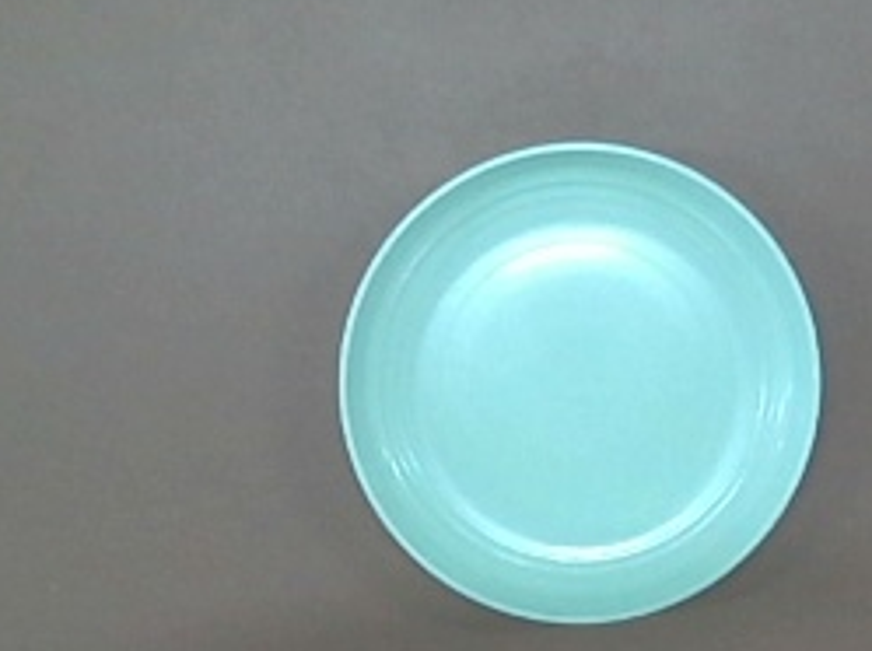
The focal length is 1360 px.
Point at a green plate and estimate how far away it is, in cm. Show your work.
Position in the image: (576, 351)
Edges: (341, 383), (817, 383)
Apparent span = 817 − 341 = 476 px
True span ≈ 19.6 cm
Depth = focal length × true span ÷ apparent span = 1360 × 19.6 ÷ 476 = 56.0 cm
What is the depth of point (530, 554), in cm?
58.5
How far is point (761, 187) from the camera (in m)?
0.568
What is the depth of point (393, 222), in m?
0.570
